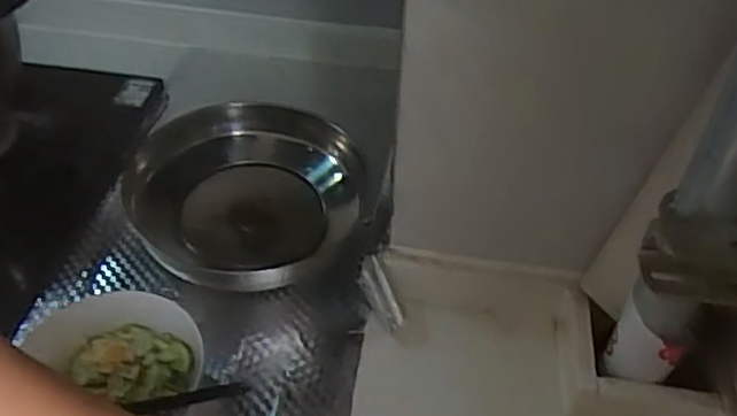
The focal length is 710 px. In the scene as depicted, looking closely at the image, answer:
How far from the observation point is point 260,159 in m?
0.87

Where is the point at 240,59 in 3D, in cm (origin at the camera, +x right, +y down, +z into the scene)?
(-20.9, -24.3, 116.5)

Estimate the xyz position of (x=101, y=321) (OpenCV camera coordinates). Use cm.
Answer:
(-23.8, 10.1, 63.4)

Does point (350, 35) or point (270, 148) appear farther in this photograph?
point (350, 35)

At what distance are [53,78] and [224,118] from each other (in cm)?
40.8

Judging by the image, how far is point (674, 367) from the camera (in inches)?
23.69

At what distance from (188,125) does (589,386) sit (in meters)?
0.52

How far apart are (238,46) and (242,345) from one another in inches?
24.42

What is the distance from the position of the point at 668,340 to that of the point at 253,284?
0.36 metres

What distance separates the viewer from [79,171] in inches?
37.24

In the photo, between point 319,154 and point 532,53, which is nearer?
point 532,53

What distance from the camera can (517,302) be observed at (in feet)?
2.33

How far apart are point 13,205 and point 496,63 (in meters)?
0.63

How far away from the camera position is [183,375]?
24.24 inches

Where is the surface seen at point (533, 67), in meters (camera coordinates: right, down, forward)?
(0.160, -0.137, 0.694)

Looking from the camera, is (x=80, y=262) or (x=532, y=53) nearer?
(x=532, y=53)

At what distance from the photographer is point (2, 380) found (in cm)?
27.4

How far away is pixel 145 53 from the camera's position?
48.48 inches

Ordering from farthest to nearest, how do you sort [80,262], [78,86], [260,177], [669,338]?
[78,86] > [260,177] > [80,262] > [669,338]

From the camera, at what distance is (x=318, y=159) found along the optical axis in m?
0.84

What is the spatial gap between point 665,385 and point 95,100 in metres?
0.85

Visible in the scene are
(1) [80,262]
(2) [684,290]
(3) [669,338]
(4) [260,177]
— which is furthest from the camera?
(4) [260,177]

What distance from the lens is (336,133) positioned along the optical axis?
2.635ft
